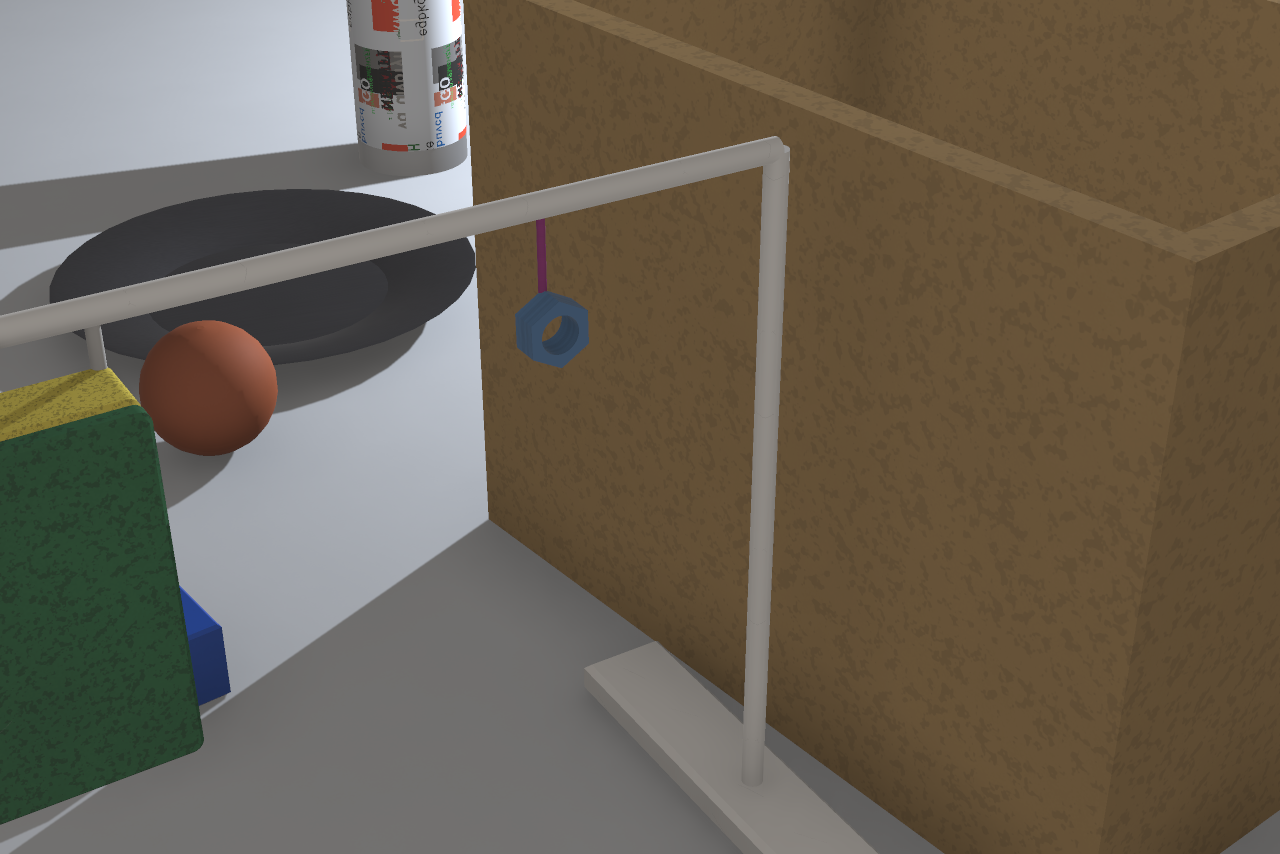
What is the distance between the camera and the ball at (208, 388), in mm?
Roughly 741 millimetres.

How far is the ball at (208, 388) located from the plate at (279, 308), in mm?
Roughly 154 millimetres.

how far point (291, 462) from the nut at (564, 338)
In mm, please.
Roughly 340 millimetres.

